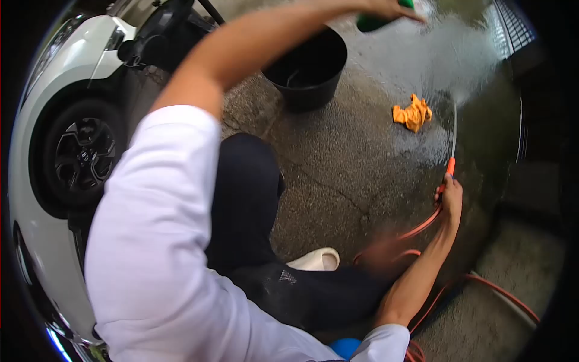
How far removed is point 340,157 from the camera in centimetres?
64.7

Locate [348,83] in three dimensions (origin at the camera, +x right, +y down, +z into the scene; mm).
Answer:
(221, -390, 611)

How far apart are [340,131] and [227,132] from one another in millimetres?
450

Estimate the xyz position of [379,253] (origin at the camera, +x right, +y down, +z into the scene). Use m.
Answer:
(0.353, 0.273, 0.646)

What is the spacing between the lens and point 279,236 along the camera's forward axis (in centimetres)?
71.7

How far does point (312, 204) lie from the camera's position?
681 millimetres

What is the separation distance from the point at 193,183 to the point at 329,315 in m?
0.535

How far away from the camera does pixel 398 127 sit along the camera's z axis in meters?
0.596

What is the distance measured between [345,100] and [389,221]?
0.489 m

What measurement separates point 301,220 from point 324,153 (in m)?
0.264

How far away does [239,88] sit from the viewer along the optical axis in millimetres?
686

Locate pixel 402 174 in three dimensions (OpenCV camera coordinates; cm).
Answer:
(42.2, -4.0, 61.3)

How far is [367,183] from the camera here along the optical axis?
0.639m

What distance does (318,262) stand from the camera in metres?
0.652

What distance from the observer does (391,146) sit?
61.0 cm

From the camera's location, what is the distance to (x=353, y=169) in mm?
644

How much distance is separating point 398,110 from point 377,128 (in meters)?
0.117
